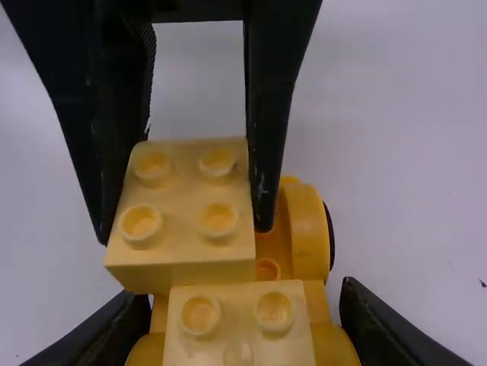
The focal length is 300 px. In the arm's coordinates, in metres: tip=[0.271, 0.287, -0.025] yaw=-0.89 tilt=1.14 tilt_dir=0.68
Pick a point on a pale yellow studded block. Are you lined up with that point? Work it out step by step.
Pale yellow studded block: at (239, 329)
Where the gripper would land if lowered vertically: (246, 296)
Error right in the image ≈ -0.002 m
Error up in the image ≈ -0.017 m
Image right, in the arm's axes = (cos(yaw), sin(yaw)) = (cos(-0.89), sin(-0.89)) = (0.629, -0.777)
Image up, in the arm's axes = (-sin(yaw), cos(yaw)) = (0.777, 0.629)
Move = error right × image right + error up × image up = -0.002 × (0.629, -0.777) + (-0.017) × (0.777, 0.629) = (-0.014, -0.009) m
Goal = tip + move = (0.271, 0.287) + (-0.014, -0.009) = (0.257, 0.278) m
Distance to move = √((-0.014)² + (-0.009)²) = 0.017 m
Lined up (within 0.02 m)? 0.017 < 0.02, so yes
